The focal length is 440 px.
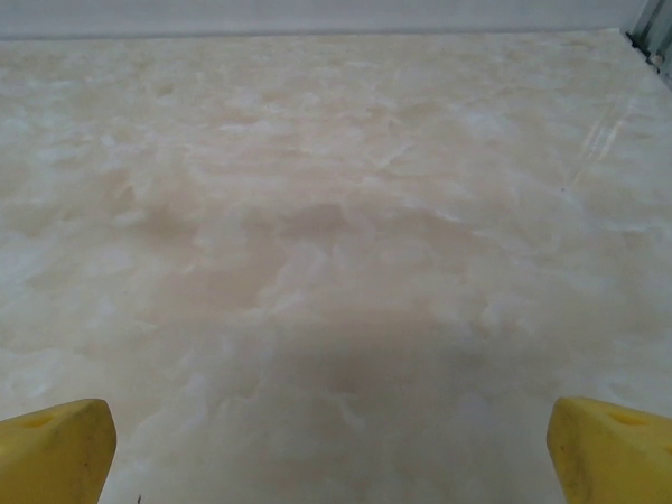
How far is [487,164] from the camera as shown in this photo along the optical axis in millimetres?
270

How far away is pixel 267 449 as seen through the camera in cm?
16.6

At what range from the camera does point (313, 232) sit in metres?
0.235

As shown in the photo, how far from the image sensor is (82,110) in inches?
12.19

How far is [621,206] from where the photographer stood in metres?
0.246

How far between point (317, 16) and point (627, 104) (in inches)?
10.23

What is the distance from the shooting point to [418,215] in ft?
0.796

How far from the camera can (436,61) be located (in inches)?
13.72

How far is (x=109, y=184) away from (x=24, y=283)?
0.246ft

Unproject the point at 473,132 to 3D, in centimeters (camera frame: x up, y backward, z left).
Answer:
(7.8, -28.9, -9.0)

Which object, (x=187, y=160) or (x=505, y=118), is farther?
(x=505, y=118)

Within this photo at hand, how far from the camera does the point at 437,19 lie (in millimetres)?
396

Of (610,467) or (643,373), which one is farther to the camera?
(643,373)

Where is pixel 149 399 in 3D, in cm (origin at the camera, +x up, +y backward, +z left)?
(-6.0, -17.8, 7.7)

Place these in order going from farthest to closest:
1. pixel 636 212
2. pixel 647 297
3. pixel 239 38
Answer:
pixel 239 38, pixel 636 212, pixel 647 297

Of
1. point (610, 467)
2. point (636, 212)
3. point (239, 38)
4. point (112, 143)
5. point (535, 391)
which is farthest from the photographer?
point (239, 38)

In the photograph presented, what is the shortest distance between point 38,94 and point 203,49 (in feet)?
0.424

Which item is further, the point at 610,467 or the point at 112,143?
the point at 112,143

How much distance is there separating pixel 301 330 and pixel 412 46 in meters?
0.275

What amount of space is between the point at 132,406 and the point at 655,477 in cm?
17.4

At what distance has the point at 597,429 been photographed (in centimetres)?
7.8

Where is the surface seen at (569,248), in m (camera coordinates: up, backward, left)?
(0.002, -0.227, -0.120)

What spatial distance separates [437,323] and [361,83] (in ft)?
0.672
